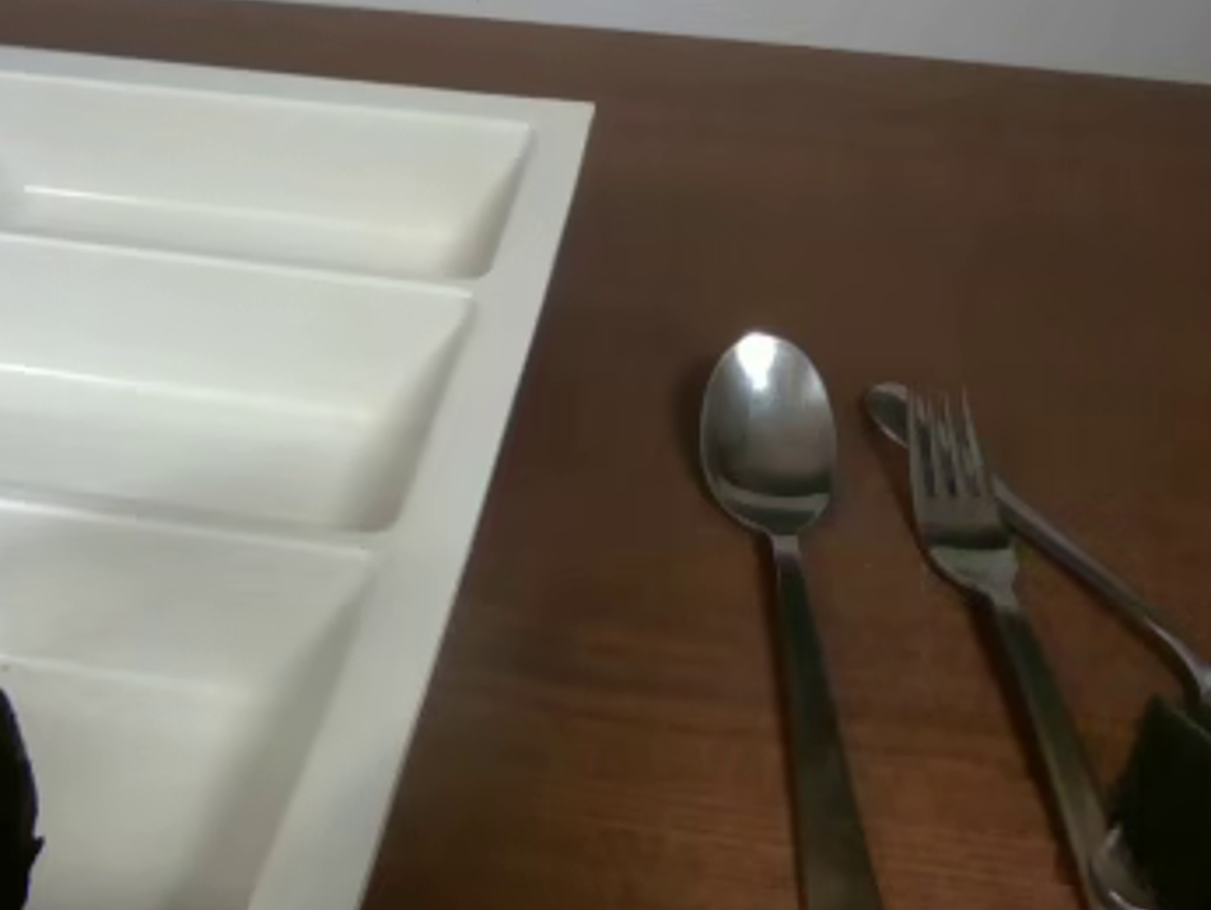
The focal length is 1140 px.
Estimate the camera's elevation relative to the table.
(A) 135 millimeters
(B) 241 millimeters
B
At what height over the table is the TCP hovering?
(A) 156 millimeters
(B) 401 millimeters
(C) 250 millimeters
A
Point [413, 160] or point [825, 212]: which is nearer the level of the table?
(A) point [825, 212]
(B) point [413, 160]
A
